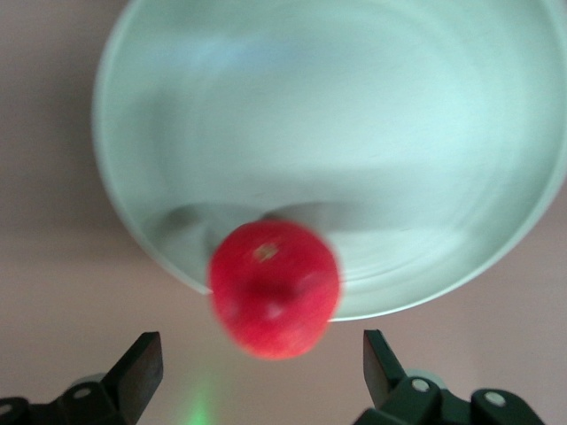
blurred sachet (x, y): can't see any blurred sachet
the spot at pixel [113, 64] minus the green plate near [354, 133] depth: -36mm
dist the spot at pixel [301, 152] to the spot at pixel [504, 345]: 263mm
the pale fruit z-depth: not in this picture
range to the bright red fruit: 165mm
